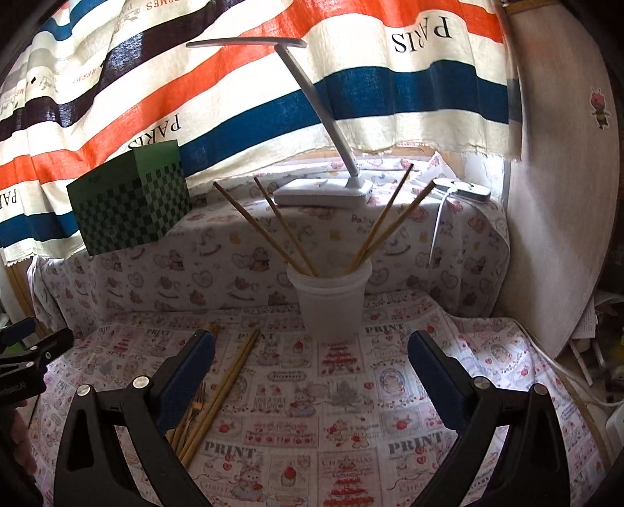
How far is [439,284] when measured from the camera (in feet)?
1.165

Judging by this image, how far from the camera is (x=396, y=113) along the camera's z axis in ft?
0.852

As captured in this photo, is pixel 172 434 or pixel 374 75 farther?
pixel 374 75

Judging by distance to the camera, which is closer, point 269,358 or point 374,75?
point 374,75

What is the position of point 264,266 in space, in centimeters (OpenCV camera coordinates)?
(-6.6, 0.4, 33.0)

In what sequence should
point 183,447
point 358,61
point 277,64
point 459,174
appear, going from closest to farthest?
point 183,447 → point 358,61 → point 277,64 → point 459,174

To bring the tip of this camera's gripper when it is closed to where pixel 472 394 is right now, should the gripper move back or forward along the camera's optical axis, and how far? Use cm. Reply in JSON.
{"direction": "back", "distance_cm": 7.4}

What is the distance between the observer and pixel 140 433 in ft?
0.128

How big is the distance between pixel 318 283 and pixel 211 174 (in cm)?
28.3

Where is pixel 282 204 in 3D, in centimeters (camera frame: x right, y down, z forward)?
(-4.0, -7.9, 32.0)

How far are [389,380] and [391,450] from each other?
0.084 metres

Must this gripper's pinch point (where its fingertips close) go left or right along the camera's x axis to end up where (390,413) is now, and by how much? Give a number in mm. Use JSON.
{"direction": "right", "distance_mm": 77}

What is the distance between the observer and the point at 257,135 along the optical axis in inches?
13.49

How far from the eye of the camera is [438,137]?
0.807ft

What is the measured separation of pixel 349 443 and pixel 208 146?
0.460 meters

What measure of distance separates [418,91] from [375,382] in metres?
0.373

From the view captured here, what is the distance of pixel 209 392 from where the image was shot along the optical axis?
0.229m

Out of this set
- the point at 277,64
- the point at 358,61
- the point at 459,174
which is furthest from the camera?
the point at 459,174

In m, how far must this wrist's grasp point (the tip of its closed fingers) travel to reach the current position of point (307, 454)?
0.140

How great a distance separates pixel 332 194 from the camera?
28.7 centimetres

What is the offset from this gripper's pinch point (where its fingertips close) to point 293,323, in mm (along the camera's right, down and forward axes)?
(-28, 48, 202)

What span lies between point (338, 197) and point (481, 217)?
0.226 meters

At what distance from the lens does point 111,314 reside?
1.160ft

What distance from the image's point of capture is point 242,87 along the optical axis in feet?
0.964

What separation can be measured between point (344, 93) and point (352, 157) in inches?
3.37

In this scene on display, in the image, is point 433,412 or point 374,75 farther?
point 374,75

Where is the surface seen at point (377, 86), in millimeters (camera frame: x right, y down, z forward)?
(75, -203, 213)
